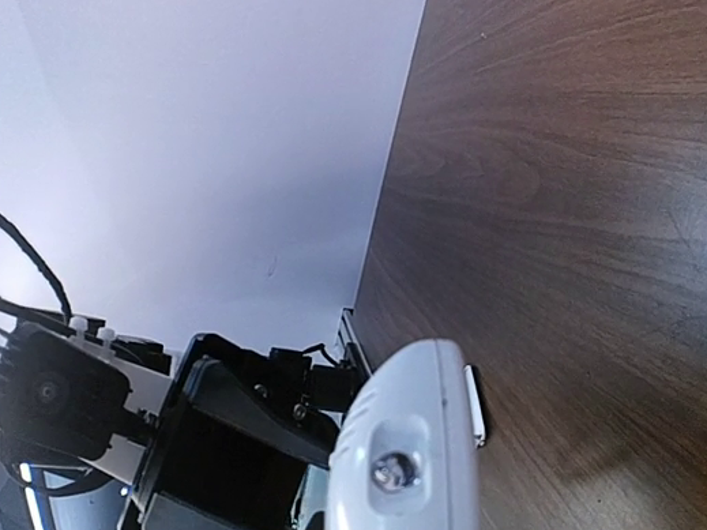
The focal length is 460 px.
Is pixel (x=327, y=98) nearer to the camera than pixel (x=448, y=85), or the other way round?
Pixel (x=448, y=85).
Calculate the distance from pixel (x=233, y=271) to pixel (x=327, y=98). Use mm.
About 323 mm.
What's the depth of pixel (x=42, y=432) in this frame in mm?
About 122 mm.
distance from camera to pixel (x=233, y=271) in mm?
About 766 mm.
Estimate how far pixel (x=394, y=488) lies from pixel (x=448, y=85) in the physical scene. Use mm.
About 488 mm.
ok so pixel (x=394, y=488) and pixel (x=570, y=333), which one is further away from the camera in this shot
Pixel (x=570, y=333).
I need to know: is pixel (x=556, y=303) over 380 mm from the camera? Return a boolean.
False
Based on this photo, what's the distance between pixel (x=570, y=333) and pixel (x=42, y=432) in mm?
About 242 mm.
